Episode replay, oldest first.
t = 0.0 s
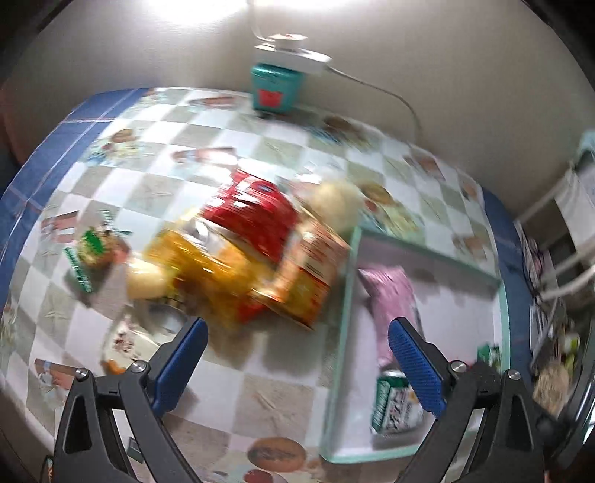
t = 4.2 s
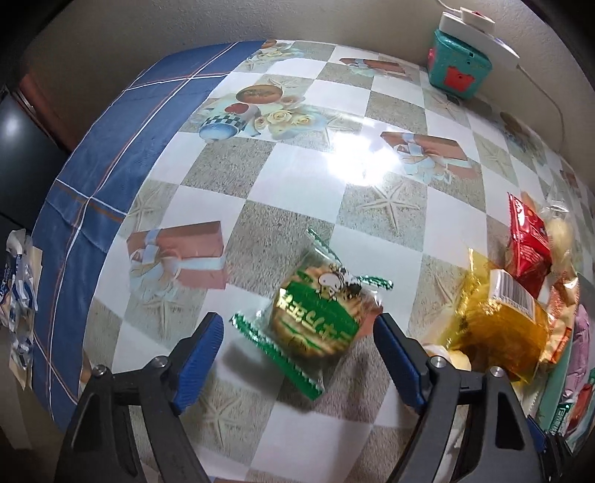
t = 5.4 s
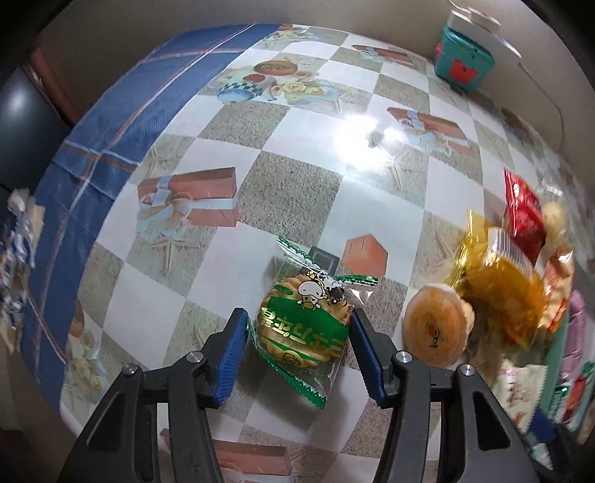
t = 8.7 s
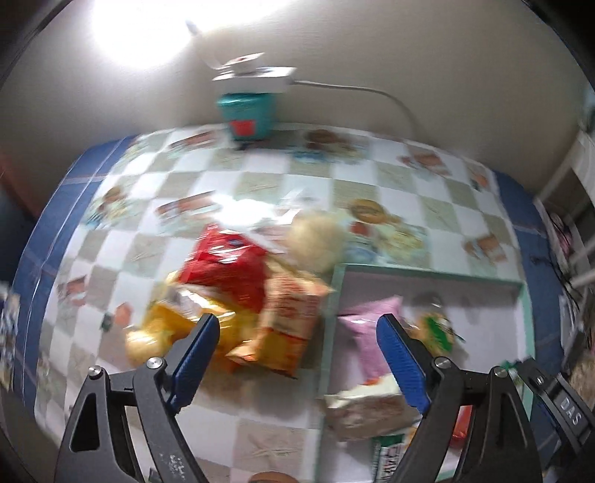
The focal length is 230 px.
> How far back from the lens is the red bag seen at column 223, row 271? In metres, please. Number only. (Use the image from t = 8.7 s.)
0.20
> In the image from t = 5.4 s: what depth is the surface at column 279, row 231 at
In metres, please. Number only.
0.15
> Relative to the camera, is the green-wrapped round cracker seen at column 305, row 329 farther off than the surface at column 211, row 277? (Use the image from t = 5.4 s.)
No
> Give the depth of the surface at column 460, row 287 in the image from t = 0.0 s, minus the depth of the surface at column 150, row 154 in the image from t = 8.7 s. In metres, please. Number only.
-0.09
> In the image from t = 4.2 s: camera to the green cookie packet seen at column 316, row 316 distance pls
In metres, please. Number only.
0.12
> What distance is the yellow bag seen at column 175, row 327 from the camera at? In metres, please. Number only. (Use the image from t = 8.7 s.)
0.18
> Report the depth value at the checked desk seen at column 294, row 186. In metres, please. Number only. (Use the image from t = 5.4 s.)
0.16
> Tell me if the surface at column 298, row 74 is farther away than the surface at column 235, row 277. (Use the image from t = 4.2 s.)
Yes
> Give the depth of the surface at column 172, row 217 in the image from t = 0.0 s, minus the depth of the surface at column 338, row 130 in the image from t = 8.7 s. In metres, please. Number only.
-0.14
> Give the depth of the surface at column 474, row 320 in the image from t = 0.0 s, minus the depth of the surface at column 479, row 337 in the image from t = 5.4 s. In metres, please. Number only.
0.12
